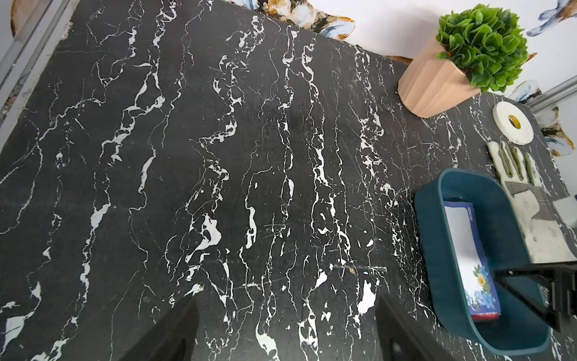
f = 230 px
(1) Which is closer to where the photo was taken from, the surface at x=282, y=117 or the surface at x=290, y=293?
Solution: The surface at x=290, y=293
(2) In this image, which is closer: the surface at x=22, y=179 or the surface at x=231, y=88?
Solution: The surface at x=22, y=179
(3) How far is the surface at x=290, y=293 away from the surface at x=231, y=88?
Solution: 29.9 cm
